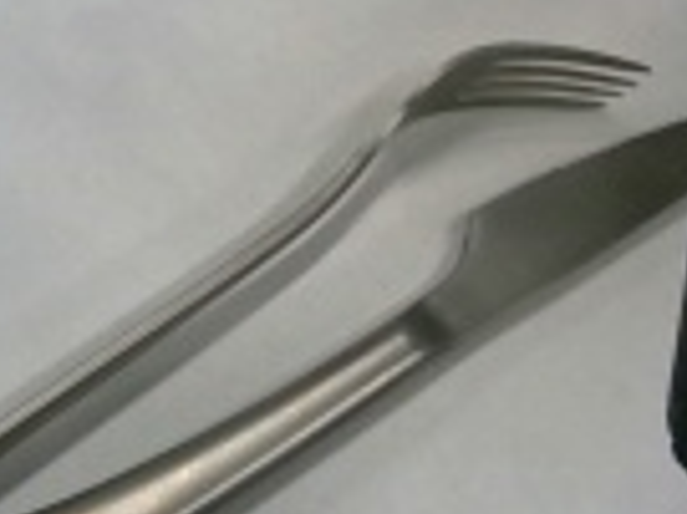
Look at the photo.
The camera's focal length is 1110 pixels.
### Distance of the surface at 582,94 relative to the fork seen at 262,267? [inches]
3.8

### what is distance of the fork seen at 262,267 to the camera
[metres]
0.207

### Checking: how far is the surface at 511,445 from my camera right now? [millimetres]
202

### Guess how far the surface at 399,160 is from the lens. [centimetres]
23.3

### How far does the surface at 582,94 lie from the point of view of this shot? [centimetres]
26.1

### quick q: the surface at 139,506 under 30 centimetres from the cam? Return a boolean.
True

